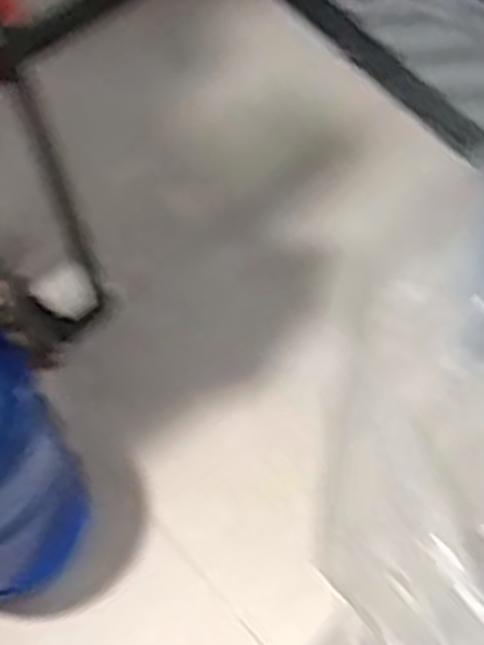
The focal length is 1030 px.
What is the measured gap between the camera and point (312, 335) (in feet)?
4.897

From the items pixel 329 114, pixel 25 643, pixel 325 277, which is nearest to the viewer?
pixel 25 643

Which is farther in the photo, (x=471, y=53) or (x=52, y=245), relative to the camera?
(x=471, y=53)

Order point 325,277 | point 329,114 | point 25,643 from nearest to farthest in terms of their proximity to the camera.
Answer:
1. point 25,643
2. point 325,277
3. point 329,114

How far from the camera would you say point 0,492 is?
1.135 metres

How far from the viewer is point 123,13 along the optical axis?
2.072 meters

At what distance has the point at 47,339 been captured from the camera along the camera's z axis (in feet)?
5.160

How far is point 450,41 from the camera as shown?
6.597 ft

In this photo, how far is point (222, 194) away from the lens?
1.816 metres

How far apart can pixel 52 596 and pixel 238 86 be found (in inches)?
36.76

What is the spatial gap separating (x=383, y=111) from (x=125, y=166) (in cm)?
45.8

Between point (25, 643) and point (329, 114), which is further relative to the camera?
point (329, 114)

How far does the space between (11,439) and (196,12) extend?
1.211 metres

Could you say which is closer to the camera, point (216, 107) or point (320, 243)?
point (320, 243)

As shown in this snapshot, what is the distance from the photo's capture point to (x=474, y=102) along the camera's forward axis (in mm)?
2042

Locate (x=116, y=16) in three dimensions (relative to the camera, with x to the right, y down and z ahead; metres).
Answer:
(-0.249, -0.603, 2.071)

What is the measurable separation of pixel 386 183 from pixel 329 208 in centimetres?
9.6

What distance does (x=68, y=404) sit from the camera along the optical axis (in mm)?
1504

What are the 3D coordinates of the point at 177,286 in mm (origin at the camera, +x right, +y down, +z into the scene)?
(-98, -53, 1558)

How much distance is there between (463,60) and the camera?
2.023 m

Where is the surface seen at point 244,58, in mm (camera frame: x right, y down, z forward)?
(4, -461, 1835)

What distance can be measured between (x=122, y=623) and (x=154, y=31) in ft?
3.916

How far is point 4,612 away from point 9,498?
30.9 centimetres
